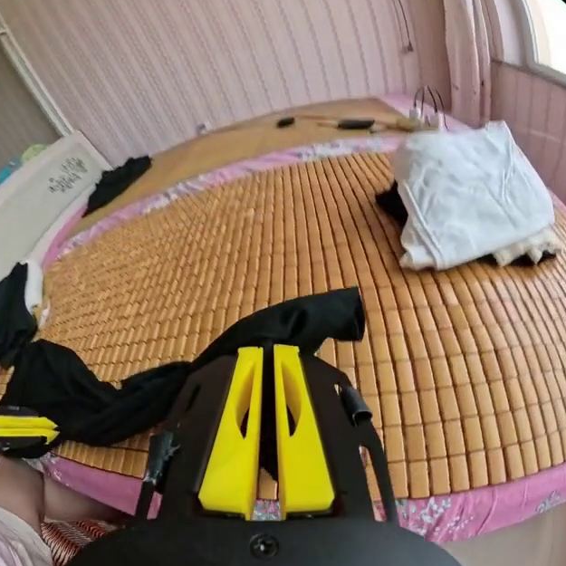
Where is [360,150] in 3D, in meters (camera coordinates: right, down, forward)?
(0.243, -0.425, 0.756)

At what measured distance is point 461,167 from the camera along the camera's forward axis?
1.219ft

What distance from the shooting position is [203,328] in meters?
0.40

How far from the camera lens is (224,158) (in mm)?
1015

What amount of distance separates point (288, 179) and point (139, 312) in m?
0.52

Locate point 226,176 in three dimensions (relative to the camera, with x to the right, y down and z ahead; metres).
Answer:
(-0.185, -0.376, 0.855)

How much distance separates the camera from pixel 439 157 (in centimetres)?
37.9

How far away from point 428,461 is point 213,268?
18.99 inches

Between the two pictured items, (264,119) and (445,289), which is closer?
(445,289)

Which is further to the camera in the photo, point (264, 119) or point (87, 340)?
point (264, 119)

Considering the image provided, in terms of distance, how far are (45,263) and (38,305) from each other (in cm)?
65.6

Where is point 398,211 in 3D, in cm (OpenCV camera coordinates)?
(21.8, -14.4, 46.3)

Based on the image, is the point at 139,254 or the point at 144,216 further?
the point at 144,216

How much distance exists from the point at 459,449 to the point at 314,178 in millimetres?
658

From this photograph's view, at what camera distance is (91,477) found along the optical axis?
25.4 cm

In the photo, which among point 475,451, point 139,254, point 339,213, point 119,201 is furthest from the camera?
point 119,201

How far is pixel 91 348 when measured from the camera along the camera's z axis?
17.82 inches

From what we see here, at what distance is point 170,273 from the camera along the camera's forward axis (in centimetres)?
54.7

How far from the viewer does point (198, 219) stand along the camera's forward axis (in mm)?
681

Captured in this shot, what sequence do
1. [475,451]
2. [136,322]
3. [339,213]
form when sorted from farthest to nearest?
[339,213] → [136,322] → [475,451]

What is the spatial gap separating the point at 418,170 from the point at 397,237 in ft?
0.41

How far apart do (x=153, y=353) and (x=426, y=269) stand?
473 millimetres

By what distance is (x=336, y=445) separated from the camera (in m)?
0.06
